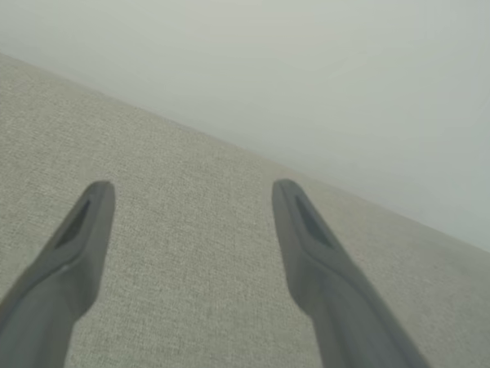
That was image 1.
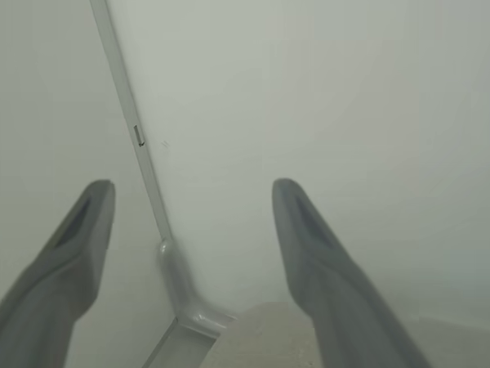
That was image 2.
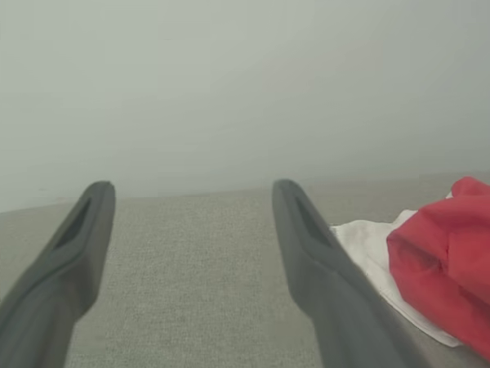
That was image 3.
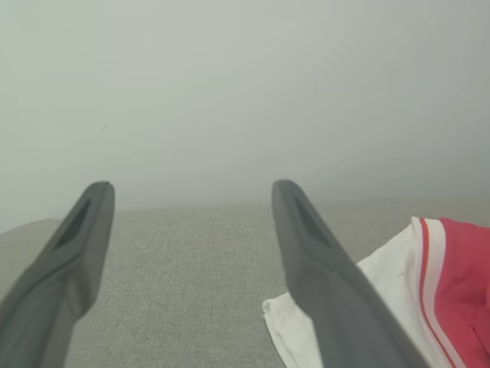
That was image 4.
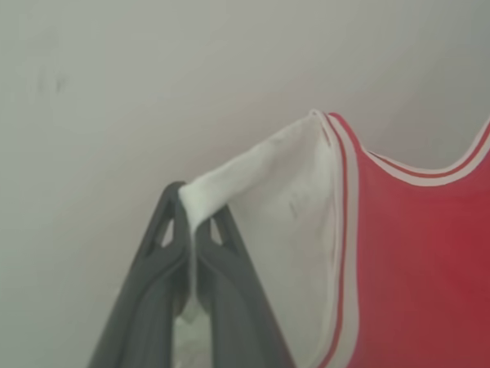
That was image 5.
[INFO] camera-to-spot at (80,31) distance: 25.1 cm
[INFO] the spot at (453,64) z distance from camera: 37.4 cm
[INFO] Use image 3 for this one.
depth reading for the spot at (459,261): 24.8 cm
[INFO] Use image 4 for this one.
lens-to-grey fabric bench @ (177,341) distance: 27.1 cm
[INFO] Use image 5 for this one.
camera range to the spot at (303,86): 33.0 cm
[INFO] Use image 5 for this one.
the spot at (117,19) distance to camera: 25.6 cm
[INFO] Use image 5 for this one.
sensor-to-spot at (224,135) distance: 32.4 cm
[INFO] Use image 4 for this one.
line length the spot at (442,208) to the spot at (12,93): 61.2 cm
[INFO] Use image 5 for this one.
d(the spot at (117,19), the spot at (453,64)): 29.9 cm
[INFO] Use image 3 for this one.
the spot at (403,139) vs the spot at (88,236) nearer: The spot at (88,236)
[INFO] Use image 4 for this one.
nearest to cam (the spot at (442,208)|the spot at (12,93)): The spot at (442,208)
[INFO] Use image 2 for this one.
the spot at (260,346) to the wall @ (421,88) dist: 32.7 cm
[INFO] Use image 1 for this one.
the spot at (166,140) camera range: 41.1 cm
